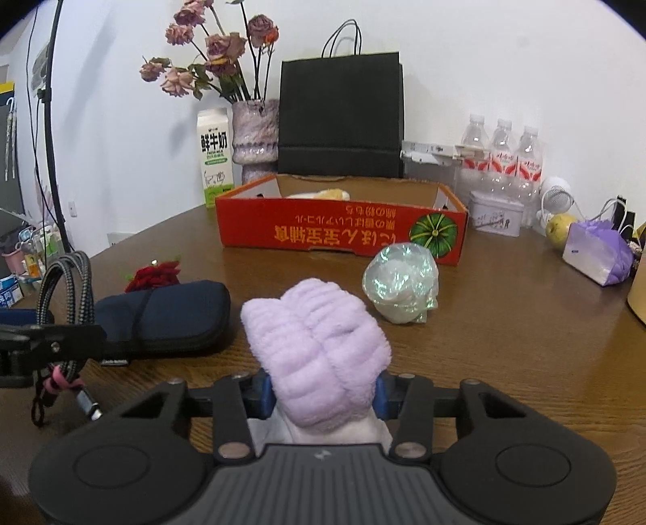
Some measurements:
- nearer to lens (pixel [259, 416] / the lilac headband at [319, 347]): Pixel [259, 416]
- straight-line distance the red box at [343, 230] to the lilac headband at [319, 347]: 26.7 cm
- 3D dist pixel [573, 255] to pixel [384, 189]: 36.4 cm
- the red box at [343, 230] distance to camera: 36.3 cm
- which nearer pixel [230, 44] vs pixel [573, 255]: Pixel [573, 255]
